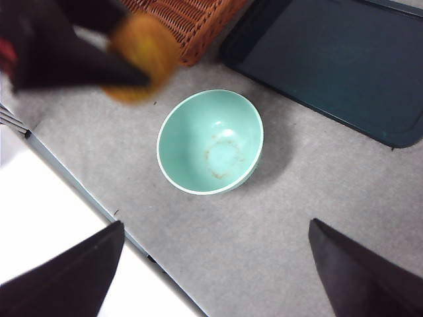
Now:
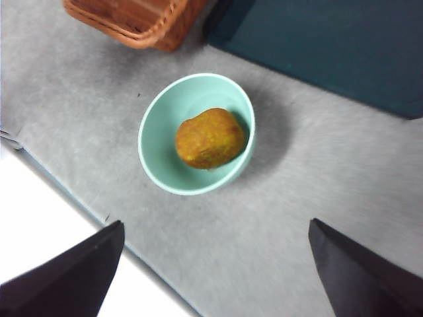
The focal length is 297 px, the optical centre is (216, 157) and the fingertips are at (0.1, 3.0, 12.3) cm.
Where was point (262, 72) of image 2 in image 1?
[270, 94]
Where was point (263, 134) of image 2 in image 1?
[266, 149]
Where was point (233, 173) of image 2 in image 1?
[240, 179]
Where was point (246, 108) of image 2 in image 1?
[255, 123]
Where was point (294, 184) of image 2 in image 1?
[290, 195]
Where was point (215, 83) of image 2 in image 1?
[229, 99]
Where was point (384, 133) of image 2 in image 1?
[372, 158]
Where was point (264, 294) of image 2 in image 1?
[255, 290]
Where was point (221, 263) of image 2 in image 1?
[219, 260]
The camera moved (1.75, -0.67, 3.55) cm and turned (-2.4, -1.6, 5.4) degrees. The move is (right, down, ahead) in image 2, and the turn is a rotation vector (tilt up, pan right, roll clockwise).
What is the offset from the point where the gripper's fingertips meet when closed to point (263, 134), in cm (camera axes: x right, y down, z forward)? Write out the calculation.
Same point in image 1: (266, 149)
Lens distortion: small
With the camera's turn undone = (266, 149) rotated by (2.4, 1.6, -5.4) degrees = (273, 131)
Parallax in x = 273 - 263 = 10 px
Pixels from centre = 273 - 216 = 57 px
Depth = (focal length × move right - pixels from centre × move ahead) / parallax = (297 × 1.75 - 57 × 3.55) / 10 = (519.75 - 202.35) / 10 = 317.4 / 10 = 31.7 cm
Right of the camera = (x - centre x) × depth / focal length = (263 - 216) × 31.7 / 297 = 5.0 cm
Down from the camera = (y - centre y) × depth / focal length = (134 - 157) × 31.7 / 297 = -2.5 cm
From the fingertips = (right, down, depth) - fingertips = (5.0, -2.5, 31.7) - (0.1, 3.0, 12.3) = (4.9, -5.5, 19.4) cm
Between the fingers? no
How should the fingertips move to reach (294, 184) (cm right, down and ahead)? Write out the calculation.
Same point in image 1: (290, 195)
Lens distortion: small
With the camera's turn undone = (290, 195) rotated by (2.4, 1.6, -5.4) degrees = (301, 175)
Parallax in y = 175 - 184 = -9 px, too small to triangulate
Estimated depth ≈ 28.8 cm
Right of the camera = (x - centre x) × depth / focal length = (294 - 216) × 28.8 / 297 = 7.6 cm
Down from the camera = (y - centre y) × depth / focal length = (184 - 157) × 28.8 / 297 = 2.6 cm
From the fingertips = (right, down, depth) - fingertips = (7.6, 2.6, 28.8) - (0.1, 3.0, 12.3) = (7.5, -0.4, 16.5) cm
Between the fingers? no
